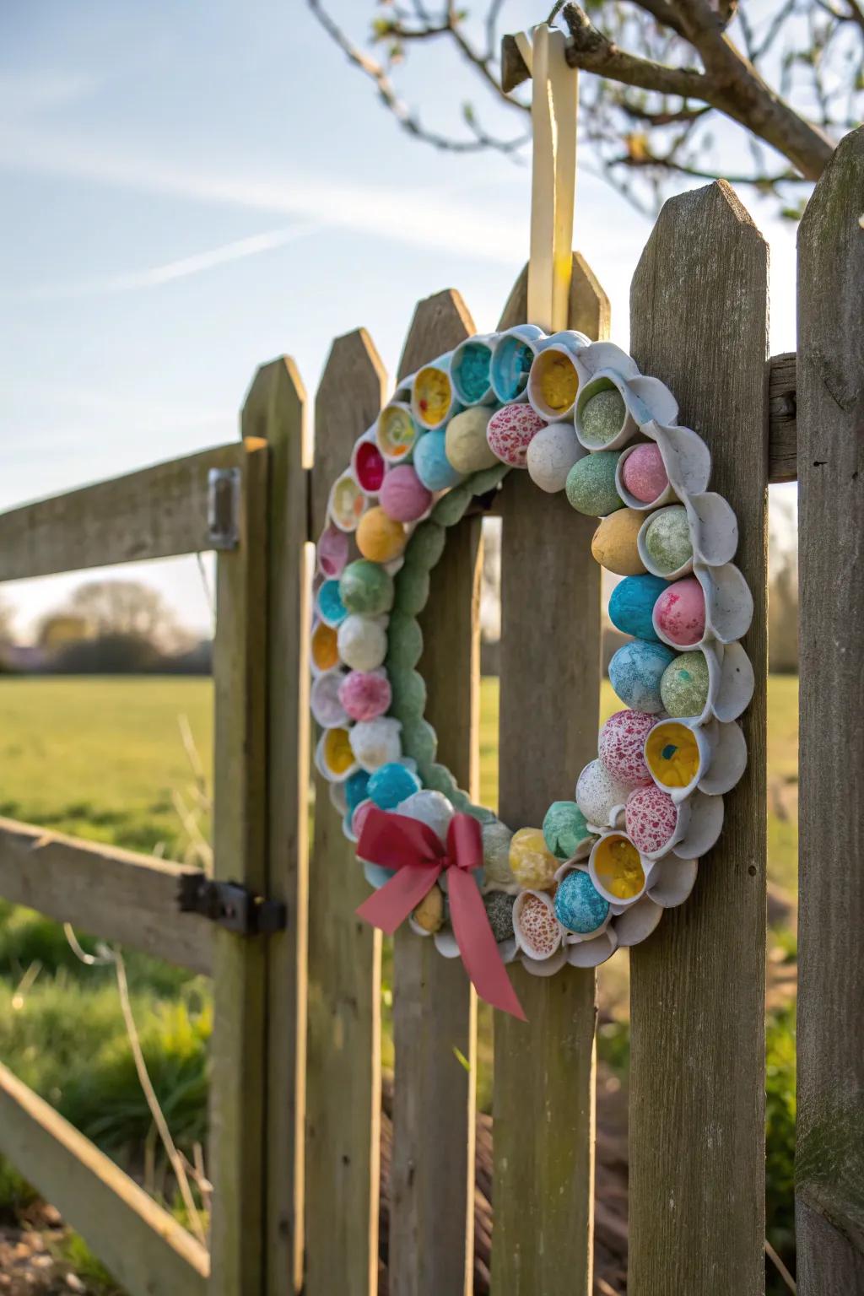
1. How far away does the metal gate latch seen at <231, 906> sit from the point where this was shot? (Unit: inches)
51.1 inches.
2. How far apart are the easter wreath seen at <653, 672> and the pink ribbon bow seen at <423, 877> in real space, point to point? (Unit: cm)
24.4 centimetres.
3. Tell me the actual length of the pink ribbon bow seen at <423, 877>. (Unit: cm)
18.2 centimetres.
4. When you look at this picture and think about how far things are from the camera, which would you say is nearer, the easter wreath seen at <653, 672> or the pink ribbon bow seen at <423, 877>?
The easter wreath.
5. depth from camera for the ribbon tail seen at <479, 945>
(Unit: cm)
98.1 centimetres.
